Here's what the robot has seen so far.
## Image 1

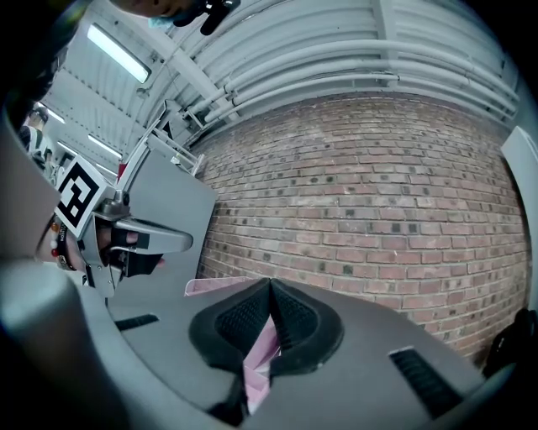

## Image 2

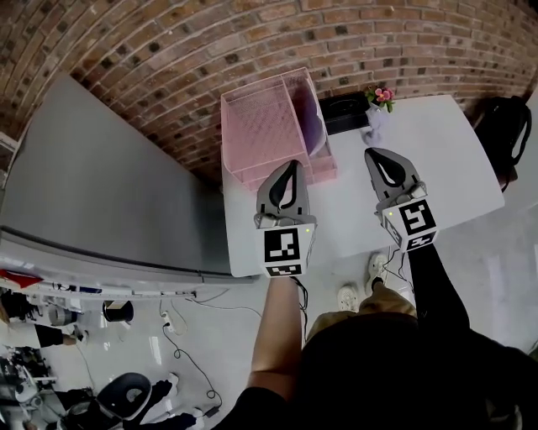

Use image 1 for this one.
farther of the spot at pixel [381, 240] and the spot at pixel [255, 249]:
spot at pixel [255, 249]
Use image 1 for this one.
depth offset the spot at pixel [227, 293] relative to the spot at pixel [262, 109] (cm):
-114.8
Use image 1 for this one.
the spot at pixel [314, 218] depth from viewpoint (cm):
56.3
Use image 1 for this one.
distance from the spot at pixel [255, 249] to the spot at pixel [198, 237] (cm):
37.6
